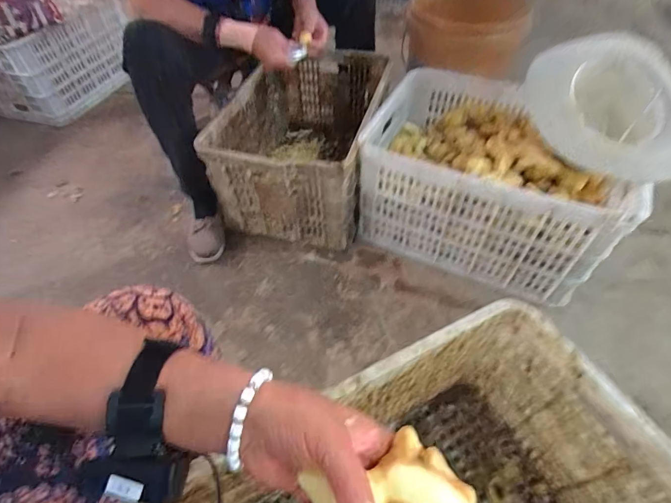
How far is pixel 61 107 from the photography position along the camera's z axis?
4.173 feet

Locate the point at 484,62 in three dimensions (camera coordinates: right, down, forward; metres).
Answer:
(0.408, -0.522, 1.066)

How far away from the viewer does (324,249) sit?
0.956m

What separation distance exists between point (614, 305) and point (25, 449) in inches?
39.86

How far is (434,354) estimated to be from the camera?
1.697ft

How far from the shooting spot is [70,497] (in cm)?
32.9

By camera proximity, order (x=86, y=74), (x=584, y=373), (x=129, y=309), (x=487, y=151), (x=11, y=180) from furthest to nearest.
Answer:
(x=86, y=74) → (x=11, y=180) → (x=487, y=151) → (x=584, y=373) → (x=129, y=309)

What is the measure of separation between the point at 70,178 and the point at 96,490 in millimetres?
1086

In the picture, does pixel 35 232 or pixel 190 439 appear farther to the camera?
pixel 35 232

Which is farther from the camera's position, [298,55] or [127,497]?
[298,55]

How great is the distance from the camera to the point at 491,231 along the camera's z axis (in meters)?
0.782

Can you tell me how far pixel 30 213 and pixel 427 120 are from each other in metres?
1.148

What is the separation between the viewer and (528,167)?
76.9cm

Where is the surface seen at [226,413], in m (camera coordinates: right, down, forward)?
(-0.075, 0.111, 0.260)

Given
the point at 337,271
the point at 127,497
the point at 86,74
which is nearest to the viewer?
the point at 127,497

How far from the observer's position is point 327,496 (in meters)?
0.235

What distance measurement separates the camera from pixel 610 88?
806 millimetres

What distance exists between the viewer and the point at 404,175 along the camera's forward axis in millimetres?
796

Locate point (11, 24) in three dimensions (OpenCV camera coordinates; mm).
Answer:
(-970, -678, 1111)

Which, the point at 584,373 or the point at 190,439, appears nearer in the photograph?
the point at 190,439

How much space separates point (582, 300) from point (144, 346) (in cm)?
88.4

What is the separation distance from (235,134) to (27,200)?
683mm

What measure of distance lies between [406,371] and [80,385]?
384mm
